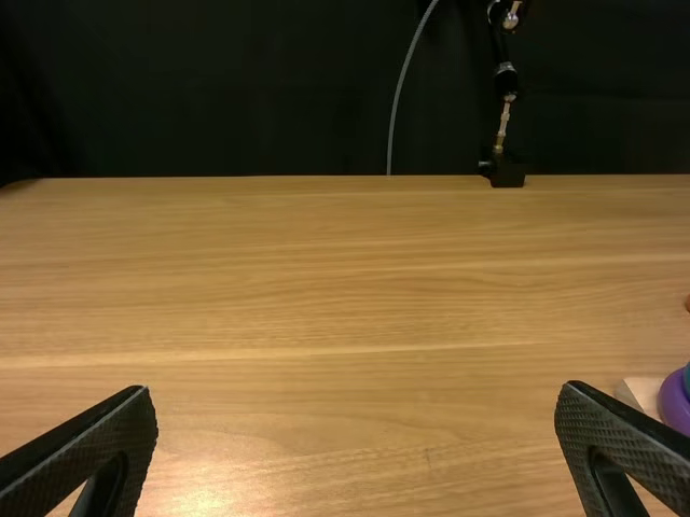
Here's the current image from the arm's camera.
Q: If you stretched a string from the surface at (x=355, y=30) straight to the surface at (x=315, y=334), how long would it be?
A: About 47 cm.
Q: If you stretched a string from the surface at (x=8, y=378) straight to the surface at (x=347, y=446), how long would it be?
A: About 23 cm.
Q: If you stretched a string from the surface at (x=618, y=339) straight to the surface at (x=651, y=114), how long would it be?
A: About 58 cm.
